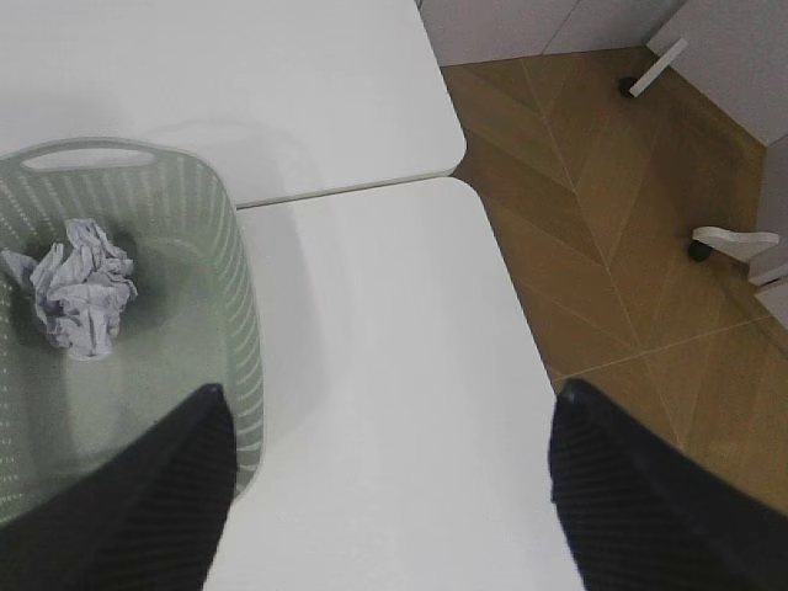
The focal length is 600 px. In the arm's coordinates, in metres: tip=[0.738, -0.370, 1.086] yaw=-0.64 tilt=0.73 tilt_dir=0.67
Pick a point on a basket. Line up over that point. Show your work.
Basket: pixel (234, 309)
Where the gripper would land: (280, 429)
Offset right in the picture ≈ -0.035 m
Offset up in the picture ≈ 0.077 m
Picture right, in the arm's axes = (cos(yaw), sin(yaw)) = (cos(-0.64), sin(-0.64)) = (0.802, -0.597)
Picture up, in the arm's axes = (-sin(yaw), cos(yaw)) = (0.597, 0.802)
Move = offset right × picture right + offset up × picture up = -0.035 × (0.802, -0.597) + 0.077 × (0.597, 0.802) = (0.018, 0.083) m
Target = tip + move = (0.738, -0.370) + (0.018, 0.083) = (0.756, -0.287) m
Length of the move = √(0.018² + 0.083²) = 0.085 m
Lined up before moving (within 0.02 m)? 0.085 ≥ 0.02, so no
